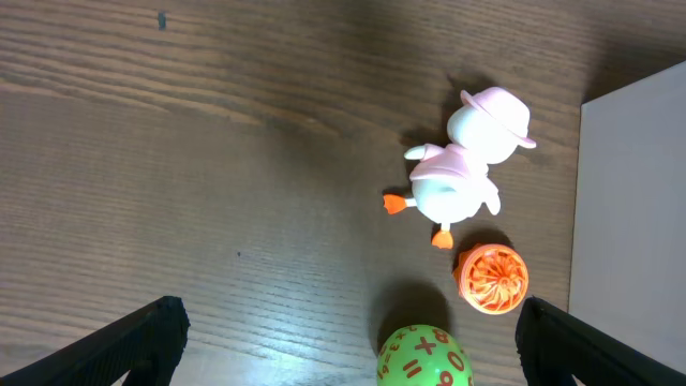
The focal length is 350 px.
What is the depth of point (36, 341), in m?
0.260
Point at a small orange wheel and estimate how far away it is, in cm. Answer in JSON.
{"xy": [491, 273], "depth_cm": 25.7}
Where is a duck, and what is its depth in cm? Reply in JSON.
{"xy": [453, 187], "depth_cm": 23.4}
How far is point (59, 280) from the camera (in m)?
0.263
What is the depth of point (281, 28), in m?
0.284
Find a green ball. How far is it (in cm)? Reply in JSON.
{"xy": [422, 357], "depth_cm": 22.0}
